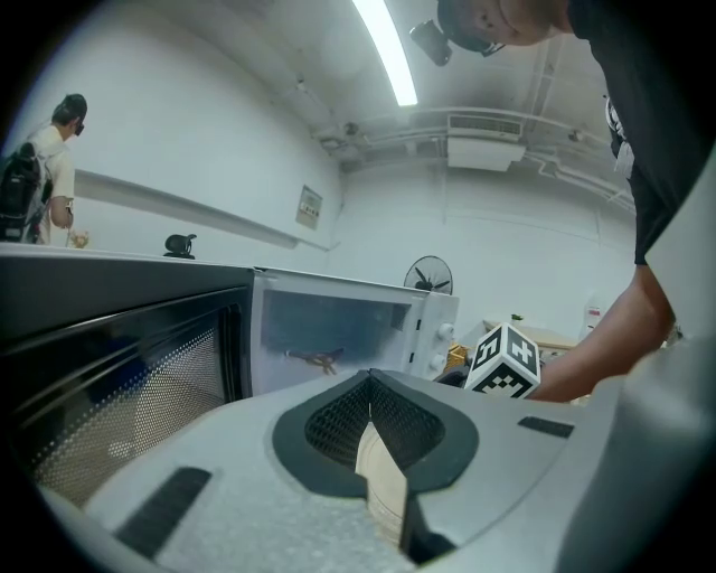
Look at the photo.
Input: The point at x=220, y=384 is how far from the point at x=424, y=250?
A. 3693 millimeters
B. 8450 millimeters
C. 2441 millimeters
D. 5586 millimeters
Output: C. 2441 millimeters
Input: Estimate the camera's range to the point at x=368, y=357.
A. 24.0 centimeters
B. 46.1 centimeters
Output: B. 46.1 centimeters
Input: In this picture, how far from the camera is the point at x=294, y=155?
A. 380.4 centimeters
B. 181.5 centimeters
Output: B. 181.5 centimeters
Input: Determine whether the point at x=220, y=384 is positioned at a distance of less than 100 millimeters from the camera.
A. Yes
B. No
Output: B. No
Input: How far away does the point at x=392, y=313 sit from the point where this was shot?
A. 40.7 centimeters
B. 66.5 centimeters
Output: A. 40.7 centimeters
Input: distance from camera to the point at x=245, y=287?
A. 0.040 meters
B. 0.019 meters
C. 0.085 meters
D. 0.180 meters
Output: D. 0.180 meters
